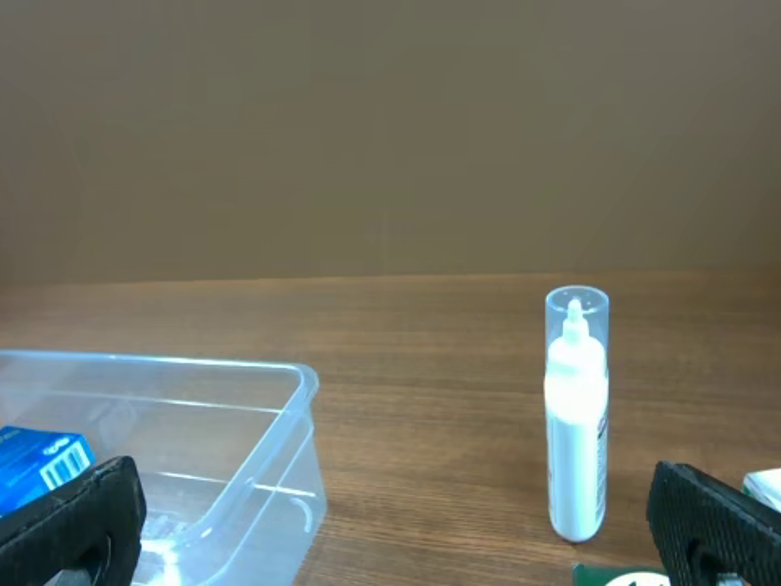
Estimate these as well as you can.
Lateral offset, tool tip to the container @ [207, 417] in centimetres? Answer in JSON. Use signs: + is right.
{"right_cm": -13.5}
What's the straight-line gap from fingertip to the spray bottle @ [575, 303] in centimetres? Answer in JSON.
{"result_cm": 17.6}
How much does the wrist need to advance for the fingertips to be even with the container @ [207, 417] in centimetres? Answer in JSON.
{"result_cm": 20.8}
